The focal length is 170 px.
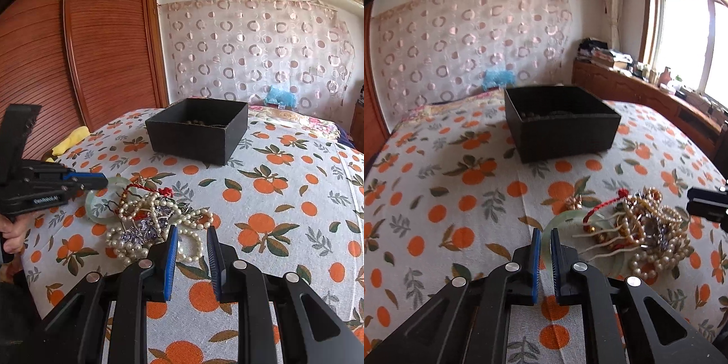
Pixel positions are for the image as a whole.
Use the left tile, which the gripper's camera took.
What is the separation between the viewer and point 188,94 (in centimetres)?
214.6

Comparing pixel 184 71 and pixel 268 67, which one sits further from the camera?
pixel 184 71

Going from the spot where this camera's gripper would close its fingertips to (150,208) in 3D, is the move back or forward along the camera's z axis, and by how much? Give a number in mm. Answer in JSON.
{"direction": "forward", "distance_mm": 36}

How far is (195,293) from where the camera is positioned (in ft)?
0.381

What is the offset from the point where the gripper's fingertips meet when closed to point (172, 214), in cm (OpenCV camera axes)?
(-1.8, -0.9, 3.9)

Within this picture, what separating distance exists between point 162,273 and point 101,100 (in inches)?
43.80

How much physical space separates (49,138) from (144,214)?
2.940ft

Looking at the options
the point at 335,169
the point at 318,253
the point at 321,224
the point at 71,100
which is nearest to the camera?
the point at 318,253

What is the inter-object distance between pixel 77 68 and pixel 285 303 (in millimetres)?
1116

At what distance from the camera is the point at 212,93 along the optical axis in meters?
1.998

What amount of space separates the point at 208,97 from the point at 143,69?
117.8 cm

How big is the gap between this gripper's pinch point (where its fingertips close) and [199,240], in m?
0.028

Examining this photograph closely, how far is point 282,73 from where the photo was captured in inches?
56.00

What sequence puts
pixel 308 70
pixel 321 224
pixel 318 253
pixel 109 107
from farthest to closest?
pixel 308 70 → pixel 109 107 → pixel 321 224 → pixel 318 253

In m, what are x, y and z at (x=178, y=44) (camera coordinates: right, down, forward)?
(-0.075, -1.794, 1.724)

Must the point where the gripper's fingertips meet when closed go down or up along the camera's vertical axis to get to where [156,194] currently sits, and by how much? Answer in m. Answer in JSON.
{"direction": "up", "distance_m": 0.029}

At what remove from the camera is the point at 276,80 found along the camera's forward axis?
1.519 metres

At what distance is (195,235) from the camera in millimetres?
156

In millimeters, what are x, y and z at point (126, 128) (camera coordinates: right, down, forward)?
(-140, -133, 400)

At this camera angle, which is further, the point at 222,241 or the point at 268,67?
the point at 268,67

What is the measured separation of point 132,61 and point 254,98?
1472 millimetres

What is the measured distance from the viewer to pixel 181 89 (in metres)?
2.150

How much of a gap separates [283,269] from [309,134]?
0.285 metres

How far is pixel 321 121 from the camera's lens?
0.974 m

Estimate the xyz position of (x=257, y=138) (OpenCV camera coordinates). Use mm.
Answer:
(132, -78, 276)

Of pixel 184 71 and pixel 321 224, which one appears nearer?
pixel 321 224

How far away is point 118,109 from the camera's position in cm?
105.0
